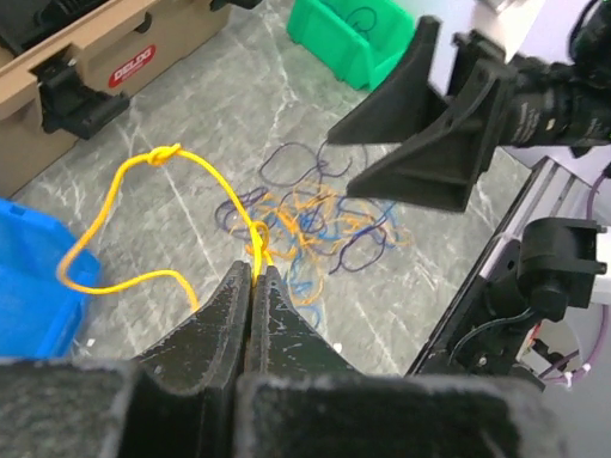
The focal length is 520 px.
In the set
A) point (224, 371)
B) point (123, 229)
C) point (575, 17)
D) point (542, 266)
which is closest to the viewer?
point (224, 371)

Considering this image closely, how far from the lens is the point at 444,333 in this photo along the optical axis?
1.939 feet

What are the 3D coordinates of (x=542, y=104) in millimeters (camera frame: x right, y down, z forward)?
(160, -84, 354)

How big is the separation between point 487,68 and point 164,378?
0.290 metres

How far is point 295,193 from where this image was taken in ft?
2.057

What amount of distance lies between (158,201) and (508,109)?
1.225 feet

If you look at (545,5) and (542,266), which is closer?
(542,266)

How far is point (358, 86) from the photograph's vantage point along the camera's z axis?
0.736 metres

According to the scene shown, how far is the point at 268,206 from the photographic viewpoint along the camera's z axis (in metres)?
0.606

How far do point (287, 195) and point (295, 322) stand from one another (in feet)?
1.724

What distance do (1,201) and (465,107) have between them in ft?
1.159

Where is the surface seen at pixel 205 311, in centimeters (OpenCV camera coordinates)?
(-2.0, 1.7, 10.4)

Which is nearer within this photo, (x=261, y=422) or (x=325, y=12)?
(x=261, y=422)

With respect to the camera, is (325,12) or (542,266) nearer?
(542,266)

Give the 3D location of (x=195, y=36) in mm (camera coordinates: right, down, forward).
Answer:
(-145, -252, 661)

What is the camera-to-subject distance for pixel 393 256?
24.54 inches

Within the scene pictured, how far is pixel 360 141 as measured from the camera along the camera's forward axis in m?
0.428

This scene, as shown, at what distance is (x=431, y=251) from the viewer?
64.4cm

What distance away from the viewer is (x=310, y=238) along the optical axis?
1.971 ft

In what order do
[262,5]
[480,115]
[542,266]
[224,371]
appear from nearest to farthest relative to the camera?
[224,371] → [480,115] → [542,266] → [262,5]

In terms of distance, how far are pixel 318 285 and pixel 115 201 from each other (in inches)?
9.46

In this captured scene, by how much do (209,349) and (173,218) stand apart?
1.627 feet

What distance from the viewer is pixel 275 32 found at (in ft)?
2.500
